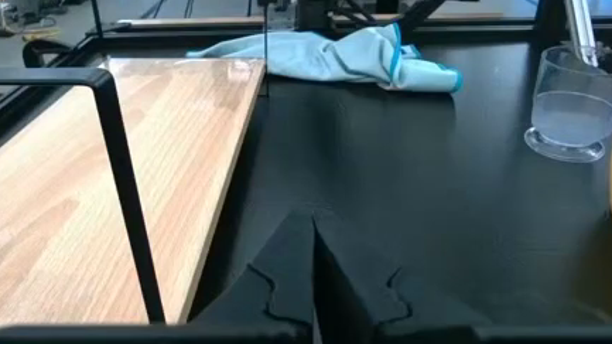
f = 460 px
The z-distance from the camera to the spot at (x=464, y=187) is 396 mm.
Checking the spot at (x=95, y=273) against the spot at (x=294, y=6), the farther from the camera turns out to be the spot at (x=294, y=6).
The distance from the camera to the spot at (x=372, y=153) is 440 mm.
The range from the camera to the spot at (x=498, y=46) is 704 mm.
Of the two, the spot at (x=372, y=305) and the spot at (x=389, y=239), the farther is the spot at (x=389, y=239).
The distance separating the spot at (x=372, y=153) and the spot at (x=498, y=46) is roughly 388 mm.
